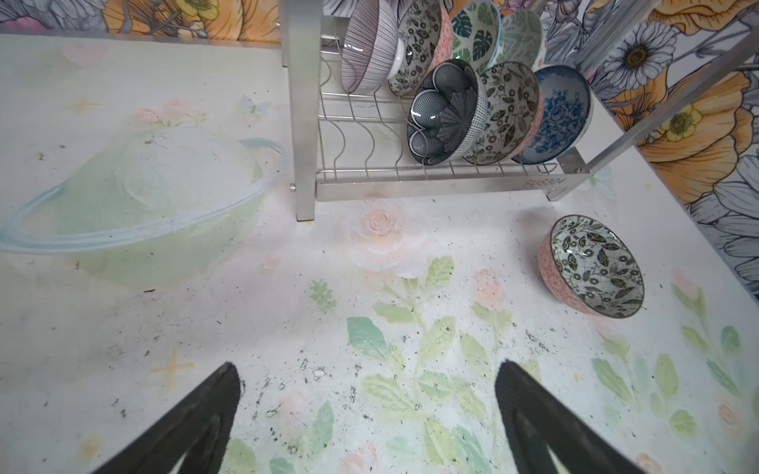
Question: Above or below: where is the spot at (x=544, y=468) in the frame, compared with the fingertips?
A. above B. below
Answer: B.

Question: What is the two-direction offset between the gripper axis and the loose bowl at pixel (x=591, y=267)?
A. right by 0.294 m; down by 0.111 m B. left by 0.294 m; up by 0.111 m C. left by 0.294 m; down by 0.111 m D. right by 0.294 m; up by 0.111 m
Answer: A.

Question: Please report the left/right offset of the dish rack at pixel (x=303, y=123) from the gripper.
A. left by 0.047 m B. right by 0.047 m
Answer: A.

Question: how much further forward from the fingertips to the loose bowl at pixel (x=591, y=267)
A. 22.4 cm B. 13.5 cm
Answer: A.

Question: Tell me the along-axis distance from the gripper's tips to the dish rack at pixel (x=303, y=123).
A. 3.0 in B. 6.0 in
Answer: B.

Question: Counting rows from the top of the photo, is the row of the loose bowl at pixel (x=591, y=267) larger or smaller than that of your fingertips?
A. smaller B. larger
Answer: A.

